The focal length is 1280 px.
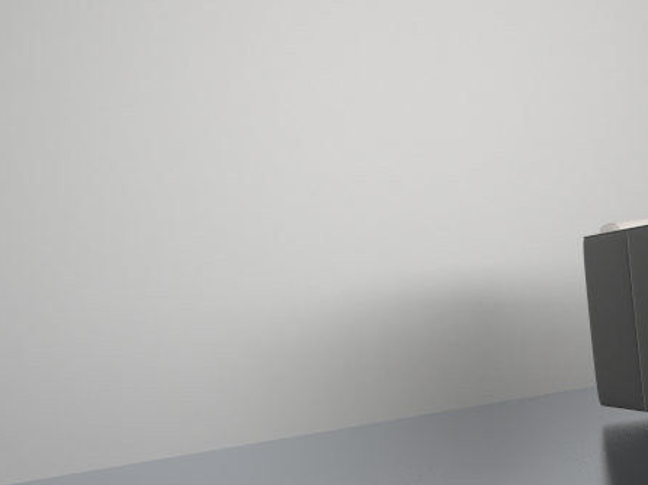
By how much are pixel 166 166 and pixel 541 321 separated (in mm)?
2006

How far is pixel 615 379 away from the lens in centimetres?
438

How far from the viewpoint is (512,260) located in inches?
230

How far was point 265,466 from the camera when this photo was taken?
4181mm

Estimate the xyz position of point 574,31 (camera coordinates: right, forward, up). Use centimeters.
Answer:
(124, 622, 105)

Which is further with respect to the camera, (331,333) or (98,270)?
(331,333)

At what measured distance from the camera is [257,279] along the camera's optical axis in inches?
200

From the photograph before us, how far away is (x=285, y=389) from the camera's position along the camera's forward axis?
16.7ft

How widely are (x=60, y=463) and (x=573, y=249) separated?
268 centimetres

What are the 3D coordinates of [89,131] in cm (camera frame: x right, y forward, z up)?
(-84, 473, 40)

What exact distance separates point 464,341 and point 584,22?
180cm

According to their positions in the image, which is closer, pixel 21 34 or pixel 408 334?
pixel 21 34

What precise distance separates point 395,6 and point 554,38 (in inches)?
38.4

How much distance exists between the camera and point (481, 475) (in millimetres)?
3447

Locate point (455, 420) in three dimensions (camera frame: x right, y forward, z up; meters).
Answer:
(0.52, 5.07, -0.70)

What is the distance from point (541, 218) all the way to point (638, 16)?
1.34 m

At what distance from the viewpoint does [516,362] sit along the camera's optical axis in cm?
580

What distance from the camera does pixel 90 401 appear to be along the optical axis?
4.64 m

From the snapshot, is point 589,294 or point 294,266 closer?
point 589,294

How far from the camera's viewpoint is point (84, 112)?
4.72 m

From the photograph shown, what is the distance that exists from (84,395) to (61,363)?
142 millimetres

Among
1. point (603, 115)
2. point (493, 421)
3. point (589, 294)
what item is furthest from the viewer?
point (603, 115)

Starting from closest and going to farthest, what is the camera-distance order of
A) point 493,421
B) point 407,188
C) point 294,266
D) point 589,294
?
1. point 589,294
2. point 493,421
3. point 294,266
4. point 407,188
